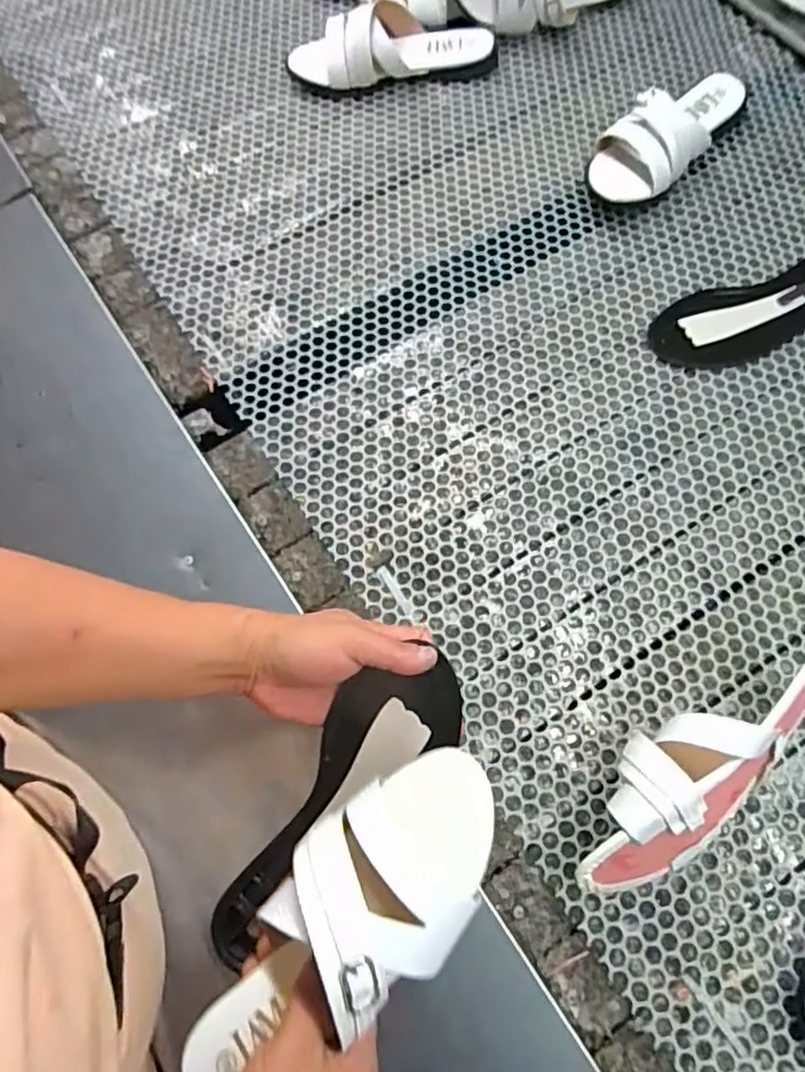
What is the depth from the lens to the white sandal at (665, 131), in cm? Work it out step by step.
Opposite edges: (724, 72), (603, 202)
Real size across the line of sight ≈ 19.7 cm
Apparent size = sqrt((724 - 603)^2 + (202 - 72)^2) = 178 px
Focal length ≈ 640 px
Depth = focal length * real size / apparent size = 640 * 19.7 / 178 = 70.8 cm
